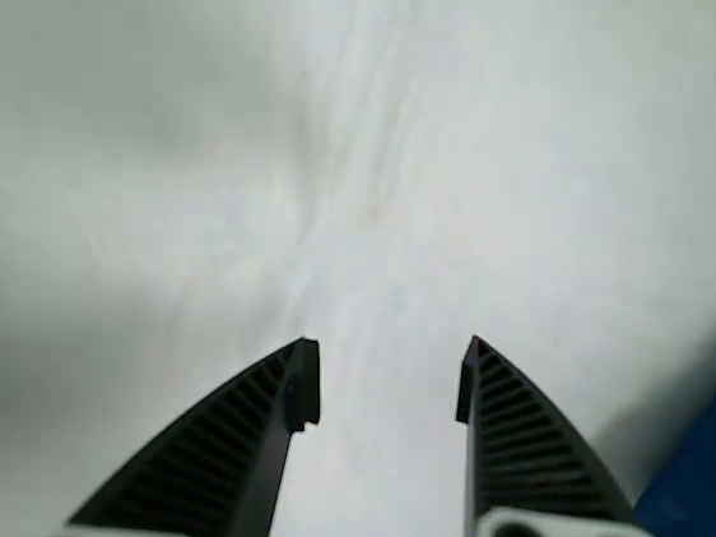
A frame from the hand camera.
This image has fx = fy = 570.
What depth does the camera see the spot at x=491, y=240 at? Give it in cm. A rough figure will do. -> approx. 17 cm
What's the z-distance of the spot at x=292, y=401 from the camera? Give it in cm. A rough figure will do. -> approx. 12 cm
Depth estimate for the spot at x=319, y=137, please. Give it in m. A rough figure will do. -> approx. 0.16 m
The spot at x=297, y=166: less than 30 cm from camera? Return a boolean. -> true
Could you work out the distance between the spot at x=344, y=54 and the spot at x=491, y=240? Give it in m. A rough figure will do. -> approx. 0.07 m
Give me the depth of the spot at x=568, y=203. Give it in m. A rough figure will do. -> approx. 0.17 m
